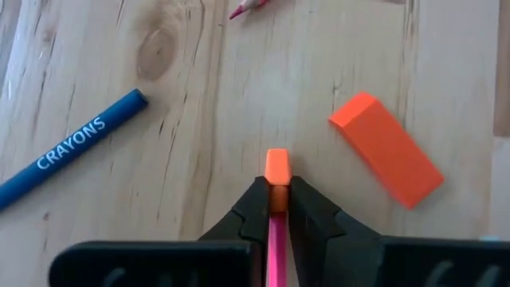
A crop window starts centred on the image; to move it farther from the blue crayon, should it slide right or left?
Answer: Right
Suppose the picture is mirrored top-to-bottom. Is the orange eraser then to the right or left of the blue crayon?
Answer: Right
